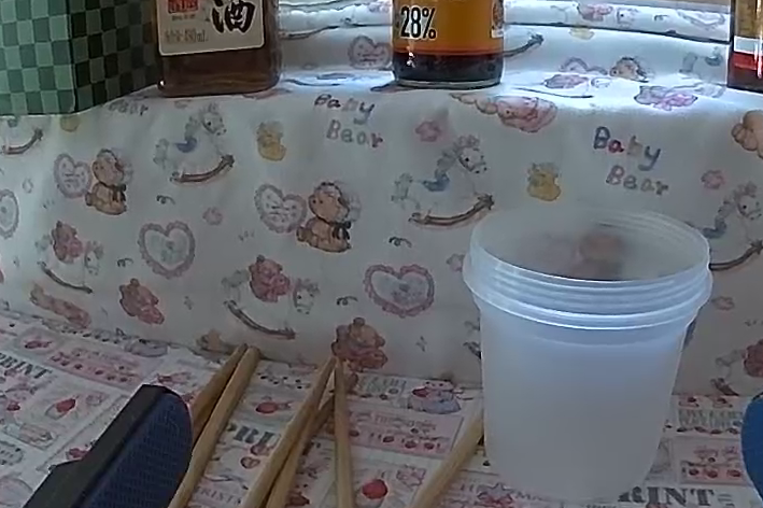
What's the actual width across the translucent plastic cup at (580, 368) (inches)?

approx. 3.1 inches

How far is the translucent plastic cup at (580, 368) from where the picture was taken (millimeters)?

approx. 226 millimeters

